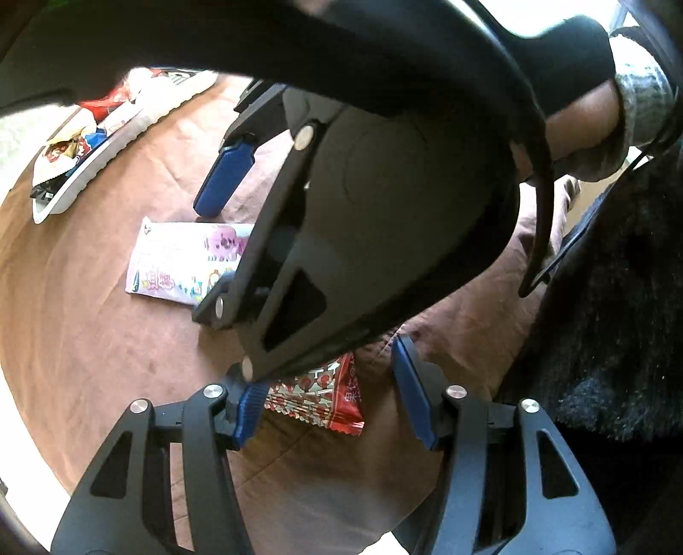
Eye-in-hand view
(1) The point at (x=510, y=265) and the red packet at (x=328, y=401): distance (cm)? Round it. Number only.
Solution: 13
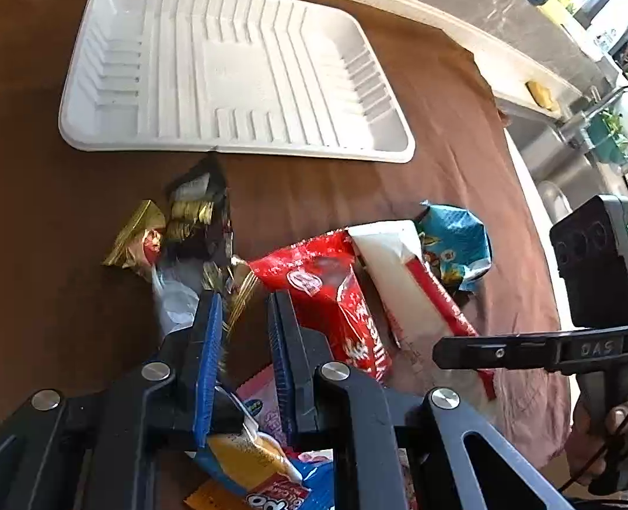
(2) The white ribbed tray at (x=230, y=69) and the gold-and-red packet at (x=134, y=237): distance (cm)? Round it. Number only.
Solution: 18
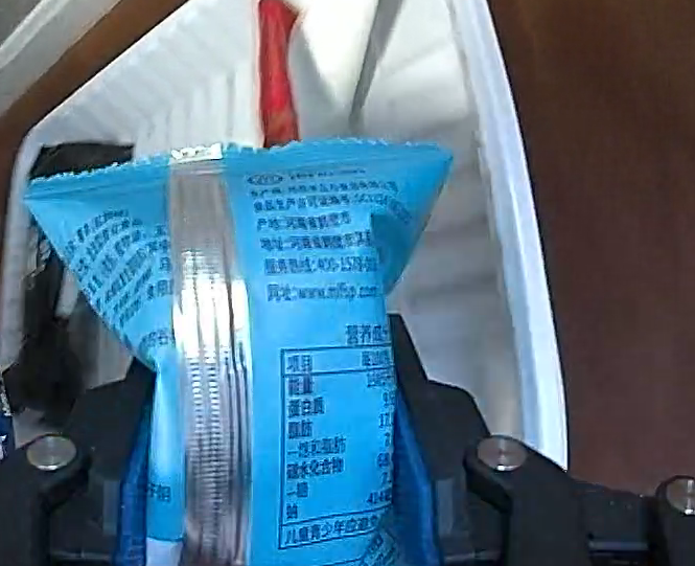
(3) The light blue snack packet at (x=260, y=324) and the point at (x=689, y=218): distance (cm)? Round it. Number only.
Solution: 11
